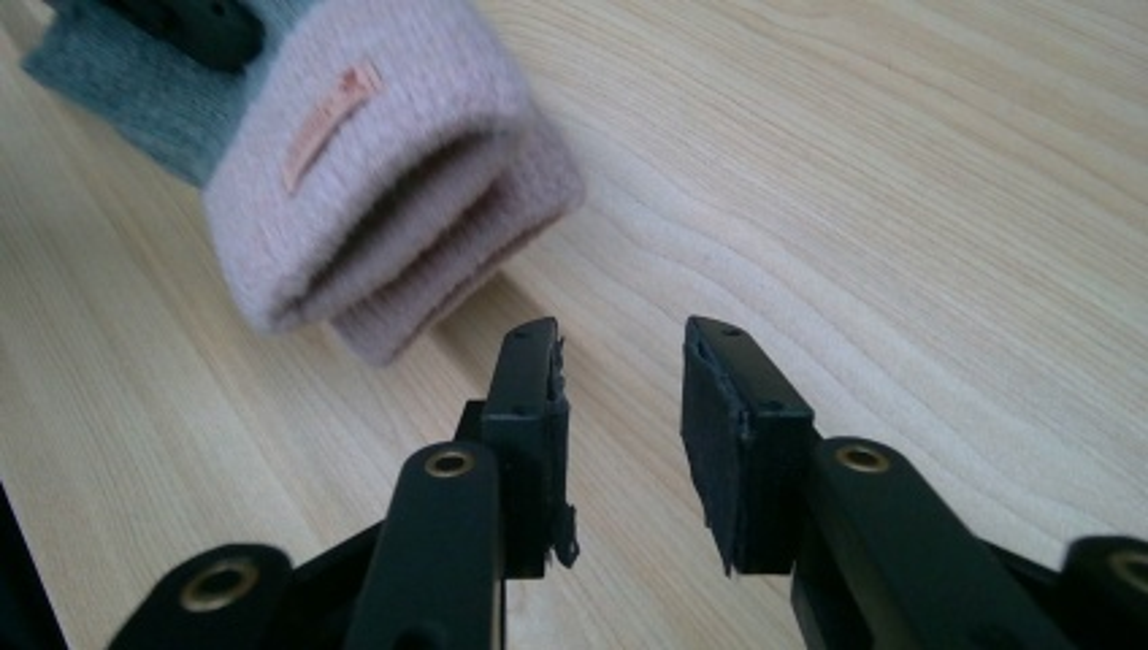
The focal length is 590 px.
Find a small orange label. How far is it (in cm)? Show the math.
Position in the image: (361, 82)
Edges: (282, 175), (372, 67)
Size in the image = √((372 - 282)² + (175 - 67)²) = 141 px
True size ≈ 3.1 cm
Distance from the camera = focal length × true size / size in the image = 590 × 3.1 / 141 = 13.0 cm
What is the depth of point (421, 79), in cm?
11.6
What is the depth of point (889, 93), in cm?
21.6
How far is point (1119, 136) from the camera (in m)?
0.20
